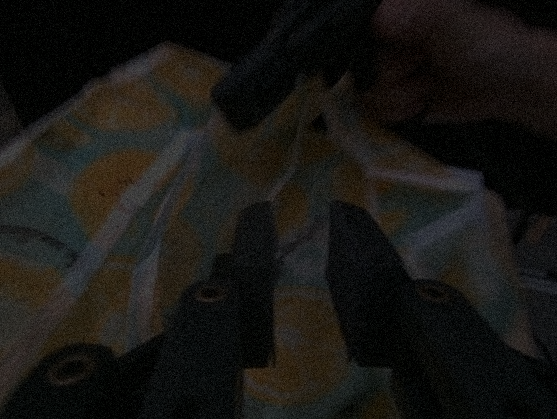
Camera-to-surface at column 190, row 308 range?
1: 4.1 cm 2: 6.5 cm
2
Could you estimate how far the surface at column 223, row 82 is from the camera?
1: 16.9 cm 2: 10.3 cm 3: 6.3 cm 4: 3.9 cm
1
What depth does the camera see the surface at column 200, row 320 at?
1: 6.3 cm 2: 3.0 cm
1
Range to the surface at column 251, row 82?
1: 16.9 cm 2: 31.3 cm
1
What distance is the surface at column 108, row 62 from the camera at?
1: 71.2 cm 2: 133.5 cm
2
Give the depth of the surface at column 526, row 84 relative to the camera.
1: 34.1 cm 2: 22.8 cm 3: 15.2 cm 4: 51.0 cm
2
